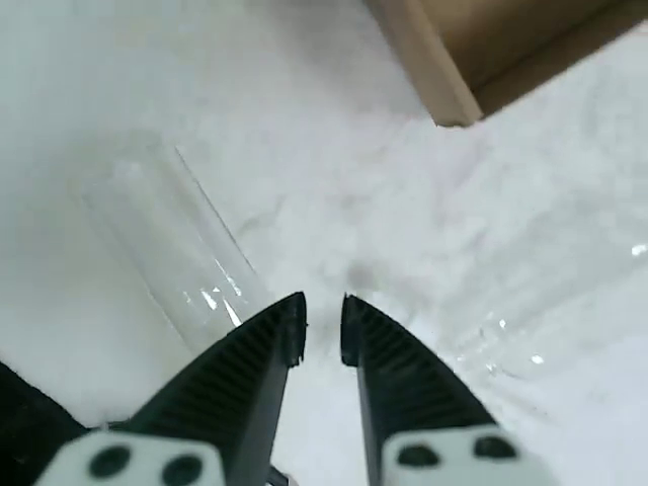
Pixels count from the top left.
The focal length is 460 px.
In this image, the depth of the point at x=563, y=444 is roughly 26 cm.
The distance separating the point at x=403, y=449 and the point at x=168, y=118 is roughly 17 cm.
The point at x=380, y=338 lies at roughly 12 cm from the camera.
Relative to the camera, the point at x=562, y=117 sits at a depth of 21 cm.
